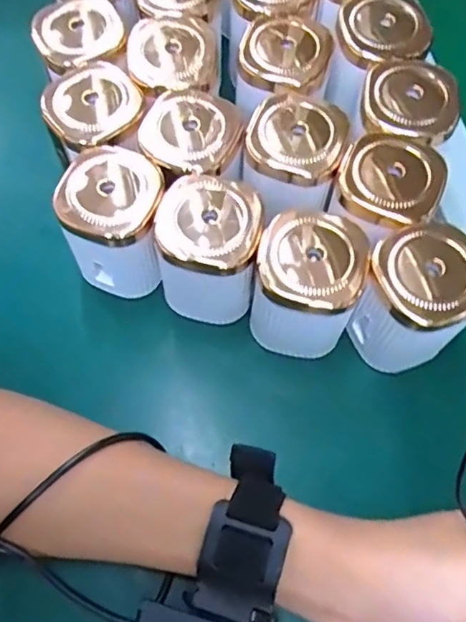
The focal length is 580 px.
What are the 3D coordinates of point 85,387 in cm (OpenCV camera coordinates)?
(-10.4, 5.4, 40.1)

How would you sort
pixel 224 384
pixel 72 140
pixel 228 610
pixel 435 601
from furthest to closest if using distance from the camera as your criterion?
pixel 224 384 → pixel 72 140 → pixel 228 610 → pixel 435 601

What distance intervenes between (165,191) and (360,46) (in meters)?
0.16

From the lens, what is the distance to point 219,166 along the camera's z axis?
1.060 ft

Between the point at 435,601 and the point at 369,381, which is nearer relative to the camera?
the point at 435,601

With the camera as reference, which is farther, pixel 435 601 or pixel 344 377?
pixel 344 377

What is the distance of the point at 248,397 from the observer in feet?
1.21

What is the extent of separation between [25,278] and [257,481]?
0.23 meters

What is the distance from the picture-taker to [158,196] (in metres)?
0.30

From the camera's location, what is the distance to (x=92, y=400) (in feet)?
1.32

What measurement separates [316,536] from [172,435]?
173 millimetres

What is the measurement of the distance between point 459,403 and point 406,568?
14.0 cm

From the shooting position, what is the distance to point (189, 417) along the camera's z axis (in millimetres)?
391

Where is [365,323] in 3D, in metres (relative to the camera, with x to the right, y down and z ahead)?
(0.076, 0.007, 0.334)

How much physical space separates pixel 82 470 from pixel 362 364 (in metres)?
0.17

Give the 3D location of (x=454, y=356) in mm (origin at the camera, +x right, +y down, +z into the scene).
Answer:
(128, 26, 338)

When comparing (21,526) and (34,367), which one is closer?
(21,526)

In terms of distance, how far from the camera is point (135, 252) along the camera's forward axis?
0.33 m

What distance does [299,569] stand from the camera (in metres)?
0.24

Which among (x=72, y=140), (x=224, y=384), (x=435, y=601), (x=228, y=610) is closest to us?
(x=435, y=601)

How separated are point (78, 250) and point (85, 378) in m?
0.11

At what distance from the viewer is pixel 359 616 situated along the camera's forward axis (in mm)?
238

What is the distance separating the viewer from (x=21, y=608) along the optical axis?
0.30 m
